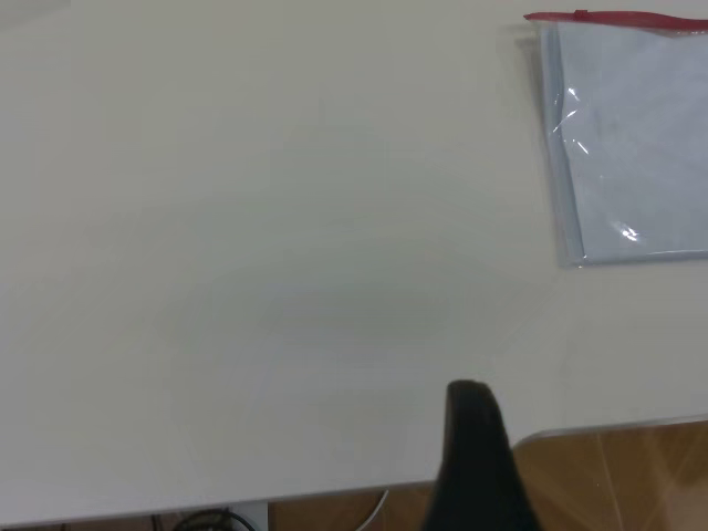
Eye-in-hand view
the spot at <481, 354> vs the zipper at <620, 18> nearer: The spot at <481, 354>.
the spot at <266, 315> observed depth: 51 cm.
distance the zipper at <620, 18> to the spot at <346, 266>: 34 cm.
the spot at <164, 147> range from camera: 58 cm.
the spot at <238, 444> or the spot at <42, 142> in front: The spot at <238, 444>.
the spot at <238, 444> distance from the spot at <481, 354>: 18 cm.
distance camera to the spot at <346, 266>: 53 cm.
